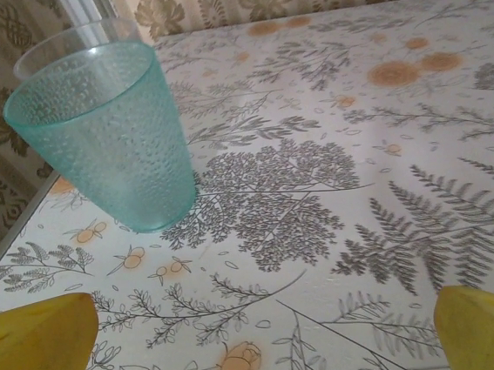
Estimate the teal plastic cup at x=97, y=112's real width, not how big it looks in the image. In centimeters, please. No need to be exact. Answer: I'd estimate 7 cm.
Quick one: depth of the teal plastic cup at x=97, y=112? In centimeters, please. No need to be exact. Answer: About 14 cm.
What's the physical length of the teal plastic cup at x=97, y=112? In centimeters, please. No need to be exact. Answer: Around 11 cm, longest side.
